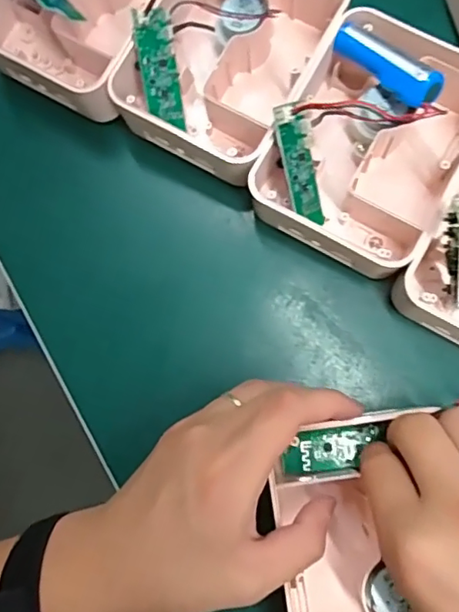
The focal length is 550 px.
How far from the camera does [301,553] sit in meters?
0.257

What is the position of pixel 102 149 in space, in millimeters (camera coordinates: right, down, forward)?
(-80, -99, 344)

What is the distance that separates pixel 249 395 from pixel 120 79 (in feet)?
0.629

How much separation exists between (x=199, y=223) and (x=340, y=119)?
0.107 m

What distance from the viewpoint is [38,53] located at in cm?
34.9

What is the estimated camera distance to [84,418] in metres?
0.318

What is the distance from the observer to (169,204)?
341mm

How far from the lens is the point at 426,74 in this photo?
273mm

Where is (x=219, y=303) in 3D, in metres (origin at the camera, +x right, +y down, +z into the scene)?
(-0.006, -0.002, 0.336)

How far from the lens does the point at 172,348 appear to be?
13.04 inches

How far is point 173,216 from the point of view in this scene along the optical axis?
34.1 centimetres

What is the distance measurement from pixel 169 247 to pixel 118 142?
0.245ft

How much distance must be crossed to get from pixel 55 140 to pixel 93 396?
0.159 metres

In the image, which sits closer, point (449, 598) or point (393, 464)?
point (449, 598)

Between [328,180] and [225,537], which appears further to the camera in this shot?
[328,180]

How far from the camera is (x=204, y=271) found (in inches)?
13.29

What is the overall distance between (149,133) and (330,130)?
0.360 feet

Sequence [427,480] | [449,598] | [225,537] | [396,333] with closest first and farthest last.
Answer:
[449,598], [427,480], [225,537], [396,333]

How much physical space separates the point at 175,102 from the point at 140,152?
4.0 centimetres

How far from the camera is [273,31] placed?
339mm

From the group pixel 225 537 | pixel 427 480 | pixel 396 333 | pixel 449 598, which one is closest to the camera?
pixel 449 598

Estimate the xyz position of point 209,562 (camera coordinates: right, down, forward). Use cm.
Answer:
(-0.9, 11.4, 24.7)

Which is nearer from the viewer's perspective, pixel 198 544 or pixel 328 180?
pixel 198 544
